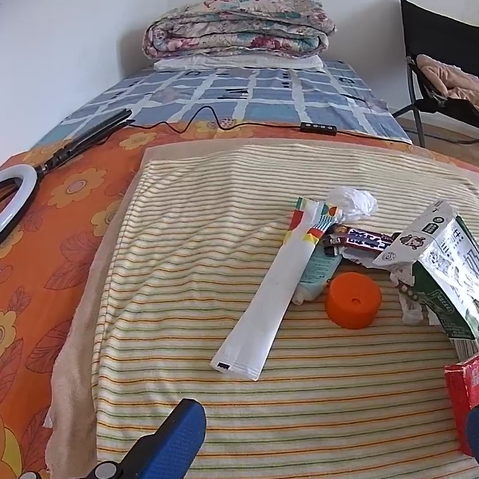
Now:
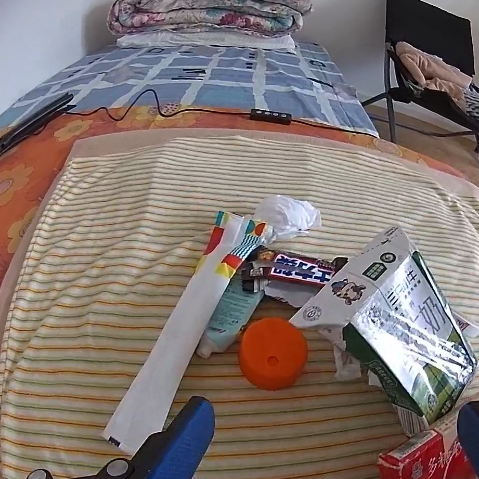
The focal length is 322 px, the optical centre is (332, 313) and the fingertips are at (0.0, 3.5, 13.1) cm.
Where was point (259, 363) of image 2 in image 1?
[345, 303]
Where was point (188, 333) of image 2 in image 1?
[287, 281]
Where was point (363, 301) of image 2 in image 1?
[424, 247]
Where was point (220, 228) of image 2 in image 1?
[299, 211]
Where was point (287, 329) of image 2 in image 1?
[365, 280]
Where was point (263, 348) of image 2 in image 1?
[348, 291]
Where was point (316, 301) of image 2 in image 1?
[390, 249]
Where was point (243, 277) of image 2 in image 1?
[324, 245]
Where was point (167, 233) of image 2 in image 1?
[253, 217]
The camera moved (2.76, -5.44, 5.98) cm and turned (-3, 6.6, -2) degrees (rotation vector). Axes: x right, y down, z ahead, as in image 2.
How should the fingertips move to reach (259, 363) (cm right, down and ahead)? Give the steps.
Match in image 1: (345, 303)
Lens distortion: small
With the camera's turn undone = (345, 303) rotated by (3, -6.6, 2) degrees = (308, 286)
Shift in y = 286 - 363 = -77 px
Pixels from centre = 286 - 313 = -27 px
Depth = (focal length * move down - pixels from centre * move ahead) / shift = (322 * (-5.44) - (-27) * 5.98) / (-77) = (-1751.68 - (-161.46)) / (-77) = -1590.22 / (-77) = 20.7 cm
Right of the camera ≈ -4.8 cm
Down from the camera ≈ 3.3 cm
Offset = (right, down, depth) - fingertips = (-4.8, 3.3, 20.7) - (0.0, 3.5, 13.1) = (-4.8, -0.2, 7.6) cm
Is that point where the fingertips would close? no
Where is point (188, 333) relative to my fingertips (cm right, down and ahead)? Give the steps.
Match in image 1: (287, 281)
Lens distortion: large, but it mostly cancels out here
With the camera's turn undone = (287, 281) rotated by (3, -6.6, 2) degrees = (249, 261)
Shift in y = 261 - 333 = -72 px
Pixels from centre = 261 - 313 = -52 px
Depth = (focal length * move down - pixels from centre * move ahead) / shift = (322 * (-5.44) - (-52) * 5.98) / (-72) = (-1751.68 - (-310.96)) / (-72) = -1440.72 / (-72) = 20.0 cm
Right of the camera ≈ -9.6 cm
Down from the camera ≈ 1.3 cm
Offset = (right, down, depth) - fingertips = (-9.6, 1.3, 20.0) - (0.0, 3.5, 13.1) = (-9.6, -2.2, 6.9) cm
Is that point where the fingertips would close? no
